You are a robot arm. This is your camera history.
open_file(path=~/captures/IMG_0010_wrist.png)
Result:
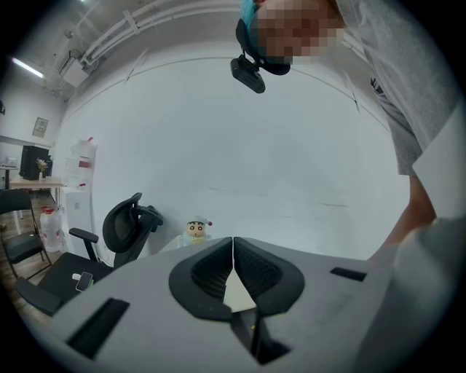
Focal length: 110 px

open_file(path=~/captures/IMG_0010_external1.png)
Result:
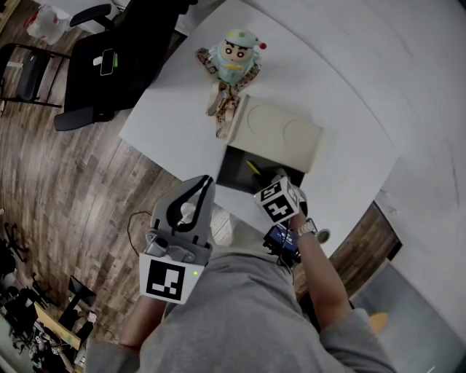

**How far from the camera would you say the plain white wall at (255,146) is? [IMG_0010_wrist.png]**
Depth: 61.1 cm.

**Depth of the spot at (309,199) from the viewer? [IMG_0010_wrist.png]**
Somewhere near 60.1 cm.

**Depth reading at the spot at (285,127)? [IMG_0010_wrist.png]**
About 61.0 cm.

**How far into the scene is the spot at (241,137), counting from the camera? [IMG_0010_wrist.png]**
About 61.3 cm.

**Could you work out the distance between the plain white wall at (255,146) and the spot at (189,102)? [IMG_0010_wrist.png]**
54.6 cm

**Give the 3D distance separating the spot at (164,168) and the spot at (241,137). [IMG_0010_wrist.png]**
Around 50.3 cm.

